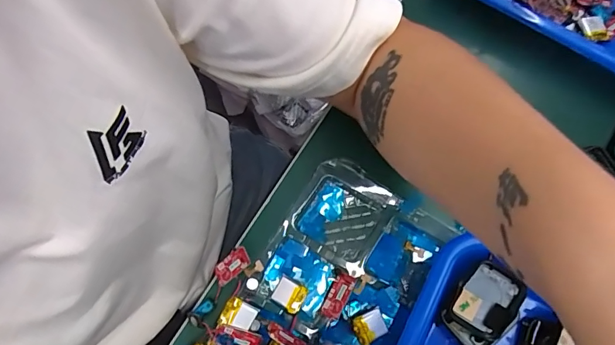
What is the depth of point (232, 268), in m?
0.28
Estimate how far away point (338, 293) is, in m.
0.28
